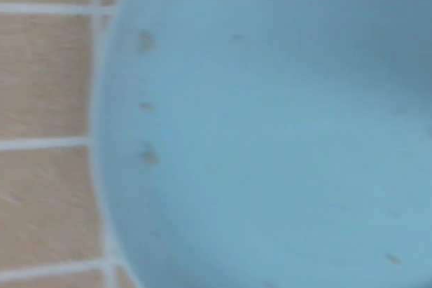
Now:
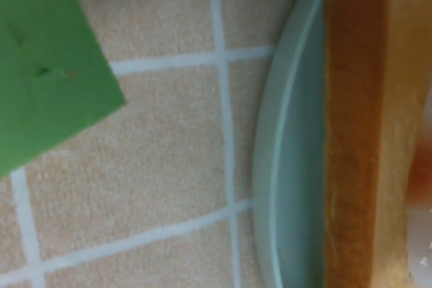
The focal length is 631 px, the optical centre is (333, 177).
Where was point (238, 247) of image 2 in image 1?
out of view
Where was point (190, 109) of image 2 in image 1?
out of view
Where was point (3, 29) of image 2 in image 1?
out of view
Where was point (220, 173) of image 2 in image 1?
out of view
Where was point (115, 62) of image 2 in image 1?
out of view
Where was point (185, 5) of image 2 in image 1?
out of view
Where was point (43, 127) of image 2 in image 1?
out of view
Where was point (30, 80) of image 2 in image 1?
out of view
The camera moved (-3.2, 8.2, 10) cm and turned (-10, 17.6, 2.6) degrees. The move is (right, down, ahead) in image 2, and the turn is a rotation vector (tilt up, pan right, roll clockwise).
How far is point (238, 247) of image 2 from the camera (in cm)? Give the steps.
Match in image 1: out of view, so can't triangulate
Depth ≈ 16.8 cm
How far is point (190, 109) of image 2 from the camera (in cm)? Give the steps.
Match in image 1: out of view, so can't triangulate
Depth ≈ 15.1 cm
